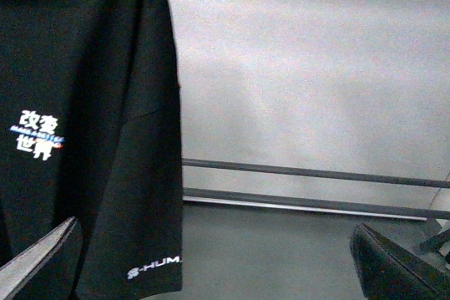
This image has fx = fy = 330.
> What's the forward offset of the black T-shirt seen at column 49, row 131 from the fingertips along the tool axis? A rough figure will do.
around 21 centimetres
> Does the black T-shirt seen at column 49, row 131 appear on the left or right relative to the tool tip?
left
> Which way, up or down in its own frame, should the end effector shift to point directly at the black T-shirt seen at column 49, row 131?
down
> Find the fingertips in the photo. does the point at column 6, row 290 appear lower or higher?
lower
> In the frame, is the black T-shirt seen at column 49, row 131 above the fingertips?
yes
